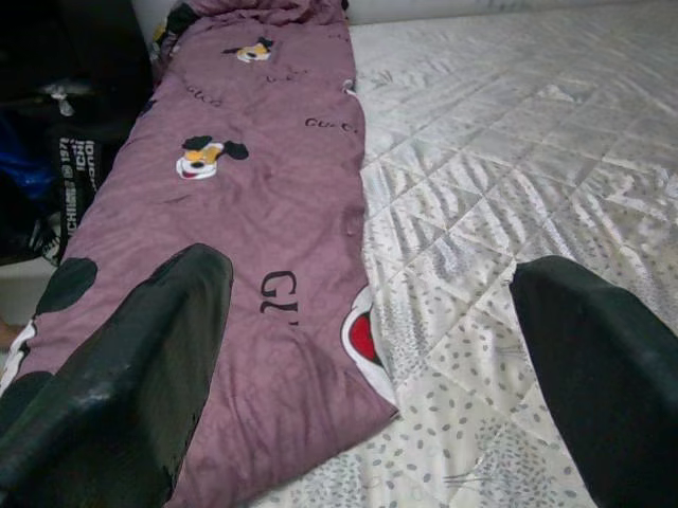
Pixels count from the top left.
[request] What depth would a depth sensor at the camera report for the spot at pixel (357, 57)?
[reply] 107.7cm or so.
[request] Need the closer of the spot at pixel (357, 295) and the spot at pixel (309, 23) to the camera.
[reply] The spot at pixel (357, 295), it seems.
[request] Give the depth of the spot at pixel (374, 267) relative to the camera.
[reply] 55.4cm or so.
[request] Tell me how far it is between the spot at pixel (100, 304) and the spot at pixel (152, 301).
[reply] It's about 50.3cm.
